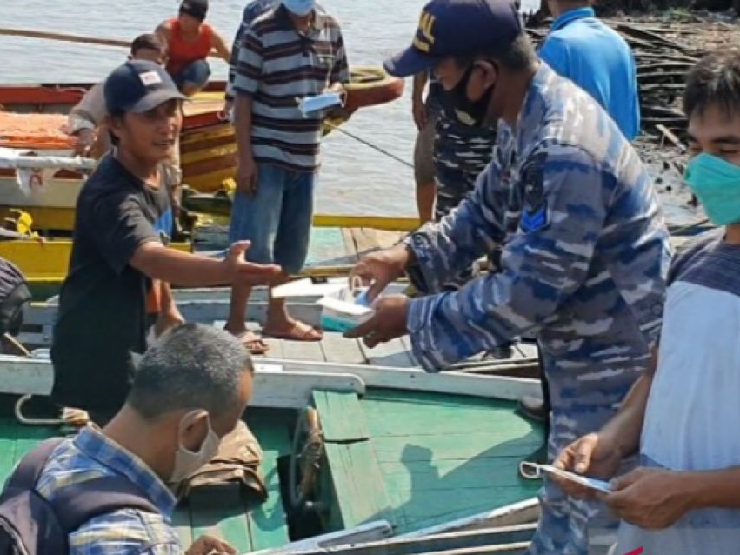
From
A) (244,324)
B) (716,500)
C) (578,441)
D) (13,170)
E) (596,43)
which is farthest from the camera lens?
(13,170)

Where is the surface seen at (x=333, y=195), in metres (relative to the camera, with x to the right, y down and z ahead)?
(-0.40, -0.91, 14.38)

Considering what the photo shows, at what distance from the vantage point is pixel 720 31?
75.3 ft

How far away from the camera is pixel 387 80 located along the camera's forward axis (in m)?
9.49

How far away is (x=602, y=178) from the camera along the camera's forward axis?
3.18 meters

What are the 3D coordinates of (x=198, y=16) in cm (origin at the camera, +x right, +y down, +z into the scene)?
(-120, -182, 912)

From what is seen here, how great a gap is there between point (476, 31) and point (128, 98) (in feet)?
4.36

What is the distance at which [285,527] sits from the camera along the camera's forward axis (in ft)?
15.7

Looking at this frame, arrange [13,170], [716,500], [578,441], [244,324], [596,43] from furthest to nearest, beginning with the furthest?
[13,170], [244,324], [596,43], [578,441], [716,500]

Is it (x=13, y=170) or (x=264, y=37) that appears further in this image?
(x=13, y=170)

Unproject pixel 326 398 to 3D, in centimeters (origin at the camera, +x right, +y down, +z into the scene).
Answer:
(-18, 50, 537)

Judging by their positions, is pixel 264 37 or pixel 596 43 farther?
pixel 264 37

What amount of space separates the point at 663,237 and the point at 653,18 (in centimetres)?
2266

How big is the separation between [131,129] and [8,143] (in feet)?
14.3

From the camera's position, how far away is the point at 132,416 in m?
2.58

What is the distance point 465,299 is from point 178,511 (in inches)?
76.4

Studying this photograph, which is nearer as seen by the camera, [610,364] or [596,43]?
[610,364]

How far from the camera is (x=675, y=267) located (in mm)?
2738

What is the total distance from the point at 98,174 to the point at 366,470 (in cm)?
151

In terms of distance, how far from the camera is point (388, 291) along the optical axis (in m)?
6.88

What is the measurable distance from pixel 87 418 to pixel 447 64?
264cm

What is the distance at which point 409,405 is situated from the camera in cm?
548

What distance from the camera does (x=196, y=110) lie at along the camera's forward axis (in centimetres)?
949
